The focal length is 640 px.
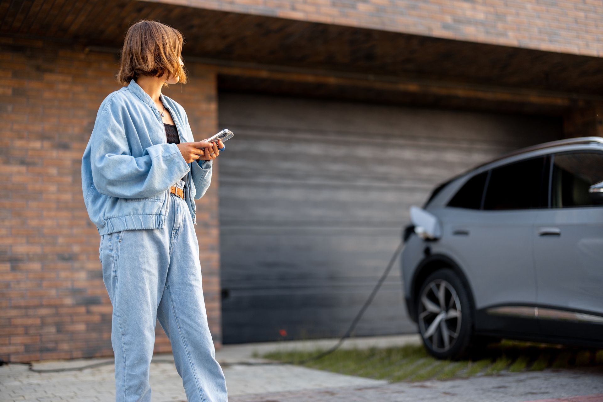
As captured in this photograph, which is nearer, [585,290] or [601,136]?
[585,290]

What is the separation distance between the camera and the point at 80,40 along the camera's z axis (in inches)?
259

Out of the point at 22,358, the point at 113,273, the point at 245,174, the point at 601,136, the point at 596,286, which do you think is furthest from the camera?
the point at 601,136

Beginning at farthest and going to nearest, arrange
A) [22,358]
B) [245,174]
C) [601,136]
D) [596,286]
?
[601,136]
[245,174]
[22,358]
[596,286]

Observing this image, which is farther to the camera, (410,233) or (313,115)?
(313,115)

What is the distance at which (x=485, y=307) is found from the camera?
17.9ft

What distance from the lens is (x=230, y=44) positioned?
6984mm

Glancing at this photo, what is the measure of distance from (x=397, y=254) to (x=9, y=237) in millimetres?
4661

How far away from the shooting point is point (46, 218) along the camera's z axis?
641cm

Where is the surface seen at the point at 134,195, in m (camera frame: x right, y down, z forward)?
(-0.68, -0.02, 2.60)

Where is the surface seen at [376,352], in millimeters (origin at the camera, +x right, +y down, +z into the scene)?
(774, 1575, 6645)

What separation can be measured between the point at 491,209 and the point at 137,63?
12.5 ft

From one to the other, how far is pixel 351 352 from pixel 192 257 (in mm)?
4200

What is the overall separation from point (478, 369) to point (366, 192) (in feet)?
12.1

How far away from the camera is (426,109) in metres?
9.16

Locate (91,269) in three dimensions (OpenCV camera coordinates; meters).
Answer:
(-2.15, 0.70, 6.54)

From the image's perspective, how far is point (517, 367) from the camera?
540cm

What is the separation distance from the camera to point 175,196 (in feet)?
9.21

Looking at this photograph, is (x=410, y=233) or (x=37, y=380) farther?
(x=410, y=233)

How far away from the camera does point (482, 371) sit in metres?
5.33

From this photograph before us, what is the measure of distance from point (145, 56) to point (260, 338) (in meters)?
5.54

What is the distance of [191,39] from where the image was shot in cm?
673

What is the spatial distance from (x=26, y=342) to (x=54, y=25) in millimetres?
3083
